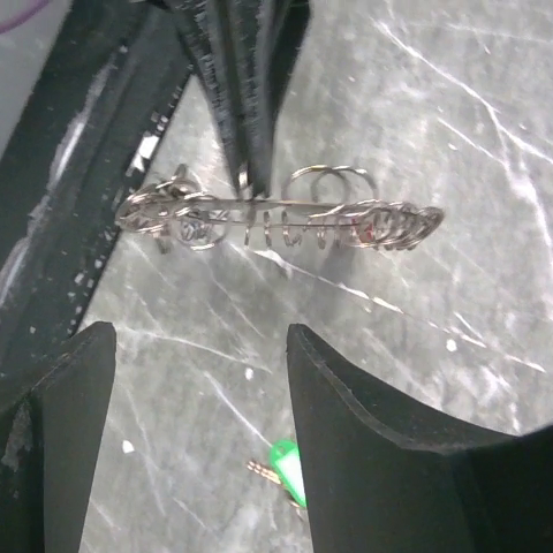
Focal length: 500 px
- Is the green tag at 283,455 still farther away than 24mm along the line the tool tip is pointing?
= Yes.
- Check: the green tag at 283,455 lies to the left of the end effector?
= No.
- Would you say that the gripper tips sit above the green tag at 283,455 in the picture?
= Yes.
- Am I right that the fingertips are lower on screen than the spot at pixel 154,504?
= No.
